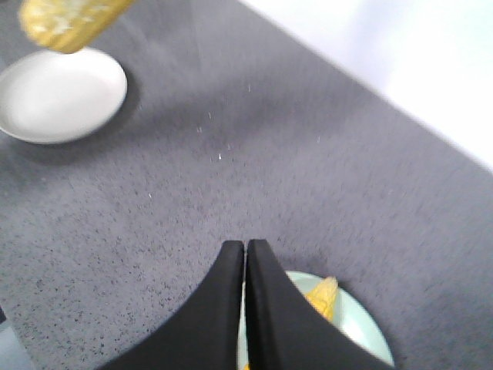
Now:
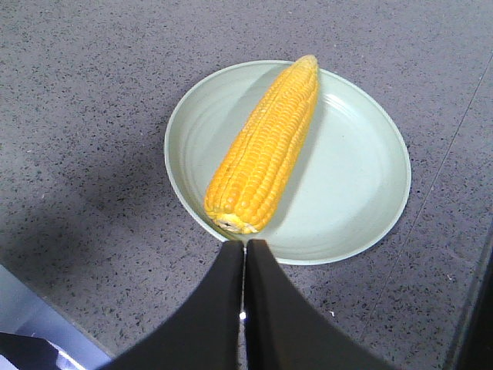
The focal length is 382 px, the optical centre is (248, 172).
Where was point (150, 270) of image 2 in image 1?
out of view
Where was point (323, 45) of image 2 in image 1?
[356, 249]
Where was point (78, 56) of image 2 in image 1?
[151, 235]
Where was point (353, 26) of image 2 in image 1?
[388, 230]
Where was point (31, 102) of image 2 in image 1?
[108, 278]
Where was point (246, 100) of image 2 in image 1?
hidden
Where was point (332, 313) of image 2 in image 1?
out of view
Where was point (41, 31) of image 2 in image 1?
[129, 207]
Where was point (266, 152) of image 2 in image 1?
out of view
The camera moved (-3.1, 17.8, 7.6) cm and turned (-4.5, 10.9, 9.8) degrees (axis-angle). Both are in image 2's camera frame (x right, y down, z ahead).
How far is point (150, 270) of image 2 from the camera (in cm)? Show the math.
Same point in image 1: out of view, so can't triangulate
Estimated depth ≈ 26.8 cm
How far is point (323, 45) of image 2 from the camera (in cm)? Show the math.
Same point in image 1: (356, 249)
Lens distortion: small
With the camera's turn undone = (356, 249) rotated by (4.5, -10.9, -9.8) degrees = (289, 204)
Parallax in y = 204 - 45 = 159 px
Pixels from centre = 204 - 172 = 32 px
Depth = (focal length × move down - pixels from centre × move ahead) / parallax = (382 × 17.8 - 32 × 7.6) / 159 = (6799.6 - 243.2) / 159 = 6556.4 / 159 = 41.2 cm
